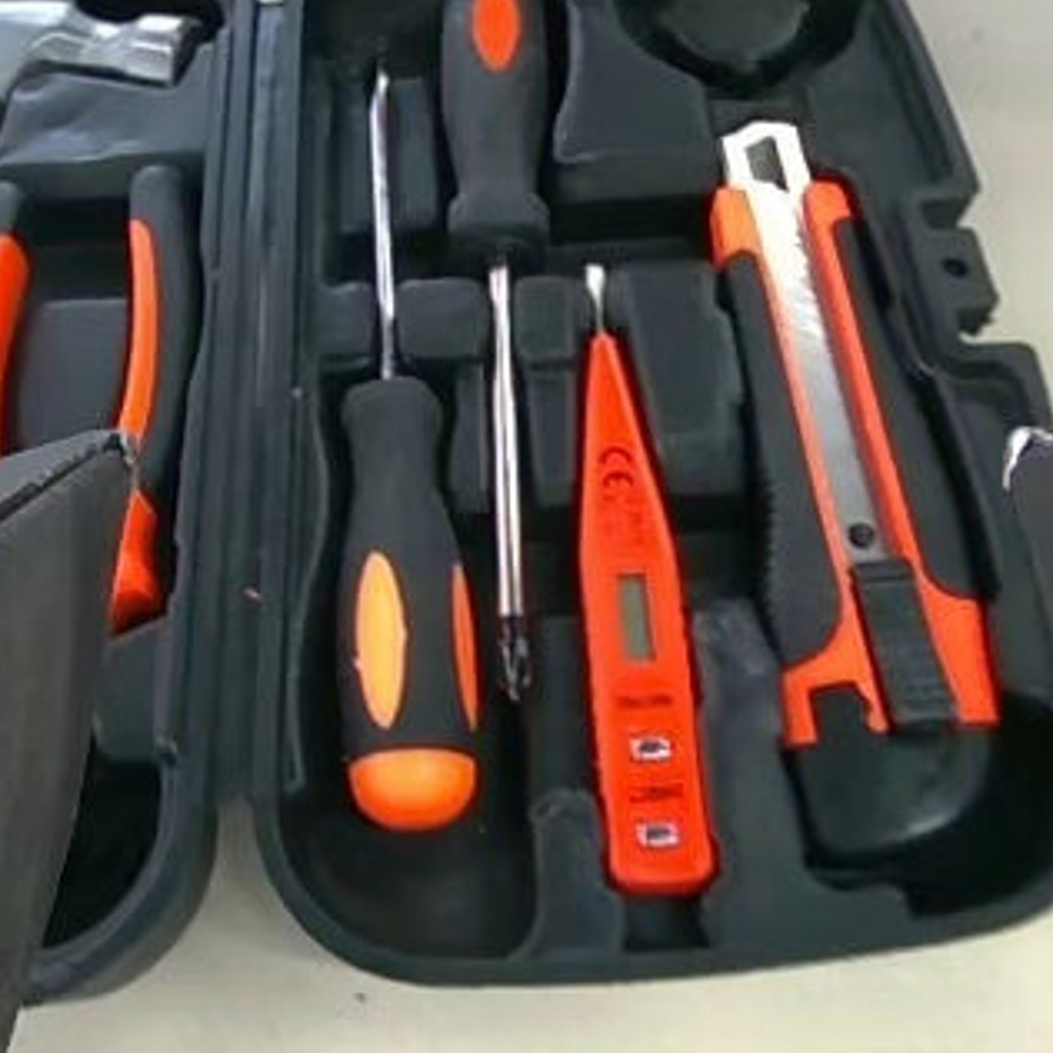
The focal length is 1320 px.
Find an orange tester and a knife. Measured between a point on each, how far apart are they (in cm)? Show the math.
Orange tester: at (631, 671), depth ≈ 21.7 cm
Knife: at (848, 511), depth ≈ 23.4 cm
Difference in the image plane ≈ 4.8 cm
Depth difference = 23.4 − 21.7 = 1.7 cm
Straight-line distance = √(difference in the image plane² + depth difference²) = √(4.8² + 1.7²) = 5.1 cm
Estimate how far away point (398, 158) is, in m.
0.278
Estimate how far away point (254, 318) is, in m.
0.251
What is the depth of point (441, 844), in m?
0.211
